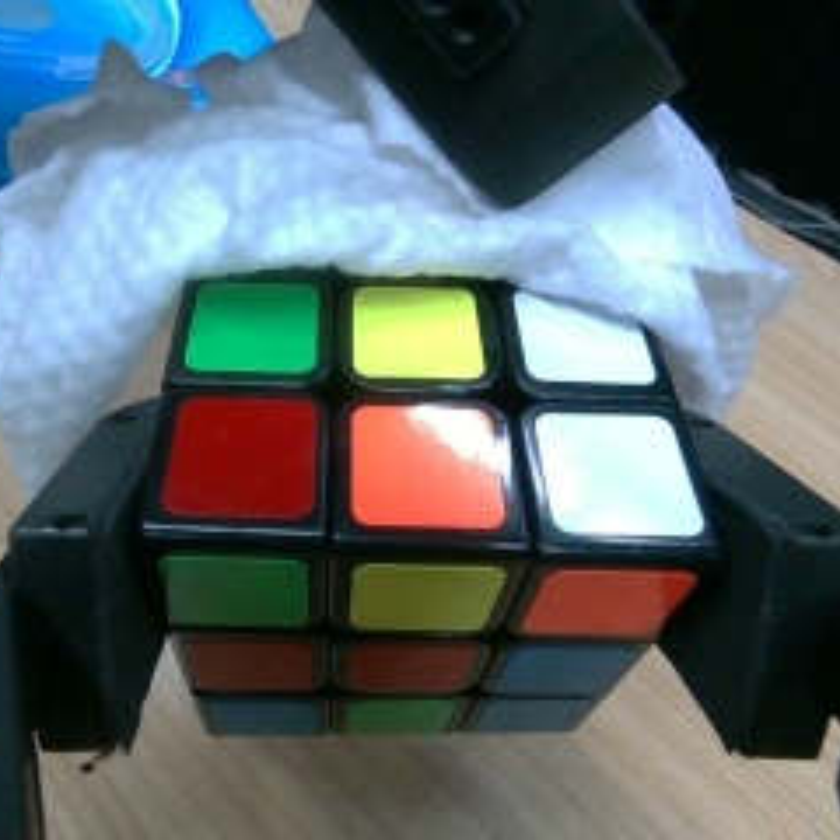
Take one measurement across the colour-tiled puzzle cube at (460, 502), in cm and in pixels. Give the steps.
Real size ~ 4.9 cm
Edge pixels: (145, 502), (701, 502)
Size in the image = 701 - 145 = 556 px
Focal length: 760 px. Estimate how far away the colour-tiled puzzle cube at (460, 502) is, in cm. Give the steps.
Depth = focal length * real size / size in the image = 760 * 4.9 / 556 = 6.7 cm
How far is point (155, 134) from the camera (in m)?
0.105
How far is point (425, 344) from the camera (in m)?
0.081
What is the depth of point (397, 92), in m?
0.081
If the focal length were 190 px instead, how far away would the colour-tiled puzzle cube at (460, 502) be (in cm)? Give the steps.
Depth = focal length * real size / size in the image = 190 * 4.9 / 556 = 1.7 cm
